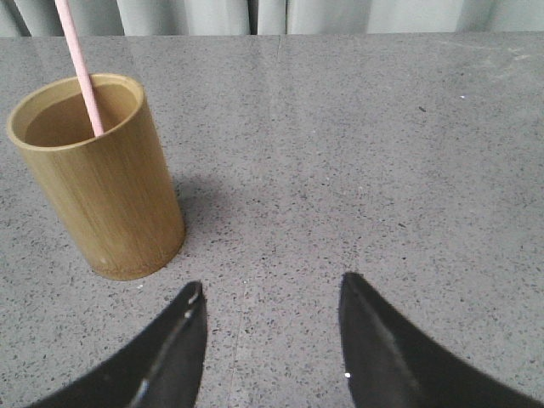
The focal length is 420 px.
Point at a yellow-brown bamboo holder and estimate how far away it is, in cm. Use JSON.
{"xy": [106, 183], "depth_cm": 24.7}
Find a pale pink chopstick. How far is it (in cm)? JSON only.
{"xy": [72, 46], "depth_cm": 25.8}
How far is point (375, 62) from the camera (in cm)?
53.4
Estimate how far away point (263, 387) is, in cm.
25.7
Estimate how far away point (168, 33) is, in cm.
64.3
